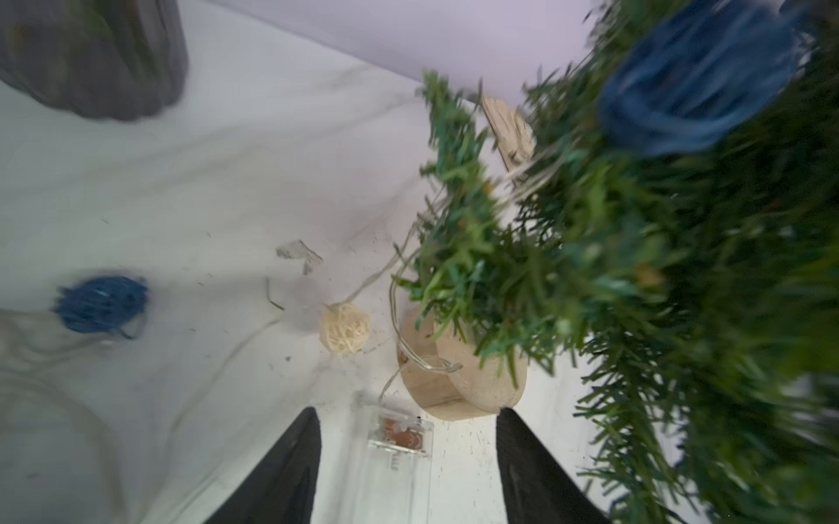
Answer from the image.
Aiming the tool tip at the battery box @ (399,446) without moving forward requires 9mm left and 104mm down.
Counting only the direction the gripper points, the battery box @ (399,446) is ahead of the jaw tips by 58mm.
